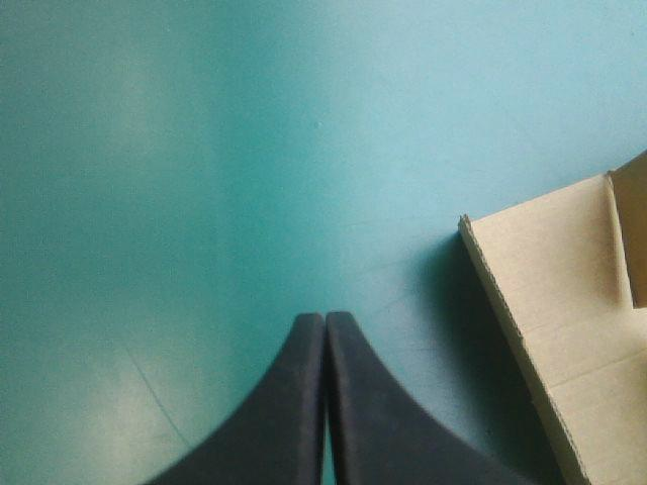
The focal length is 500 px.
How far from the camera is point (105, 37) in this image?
1.195ft

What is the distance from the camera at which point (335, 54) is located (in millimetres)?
355

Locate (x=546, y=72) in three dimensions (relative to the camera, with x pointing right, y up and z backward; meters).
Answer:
(0.155, 0.100, -0.345)

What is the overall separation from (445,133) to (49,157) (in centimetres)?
27.1

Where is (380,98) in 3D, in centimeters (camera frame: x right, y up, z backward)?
(4.2, 8.3, -34.7)

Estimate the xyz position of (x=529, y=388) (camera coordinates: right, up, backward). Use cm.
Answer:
(12.5, -10.2, -30.2)

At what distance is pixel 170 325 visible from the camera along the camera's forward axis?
32.0cm

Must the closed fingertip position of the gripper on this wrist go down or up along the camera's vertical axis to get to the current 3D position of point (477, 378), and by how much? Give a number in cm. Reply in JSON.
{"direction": "down", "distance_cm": 6.6}

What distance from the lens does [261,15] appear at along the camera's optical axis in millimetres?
364

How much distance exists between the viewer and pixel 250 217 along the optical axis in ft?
1.090

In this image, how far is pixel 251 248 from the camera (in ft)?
1.076

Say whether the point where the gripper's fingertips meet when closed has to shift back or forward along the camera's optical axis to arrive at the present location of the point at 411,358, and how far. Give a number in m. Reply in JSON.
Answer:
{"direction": "forward", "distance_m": 0.189}

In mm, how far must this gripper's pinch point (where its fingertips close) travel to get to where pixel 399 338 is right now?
203

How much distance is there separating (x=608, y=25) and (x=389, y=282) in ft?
0.775

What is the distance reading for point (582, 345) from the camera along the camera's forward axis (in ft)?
1.003

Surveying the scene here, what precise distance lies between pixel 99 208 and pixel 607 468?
1.150 feet

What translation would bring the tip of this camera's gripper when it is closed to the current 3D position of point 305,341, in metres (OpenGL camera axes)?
(-0.004, 0.007, 0.020)

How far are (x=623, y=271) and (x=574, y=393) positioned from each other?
8.1 cm

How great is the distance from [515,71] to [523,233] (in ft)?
0.375

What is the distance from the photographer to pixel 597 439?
0.293m

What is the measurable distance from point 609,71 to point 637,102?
28mm

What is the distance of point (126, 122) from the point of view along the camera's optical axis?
350 mm
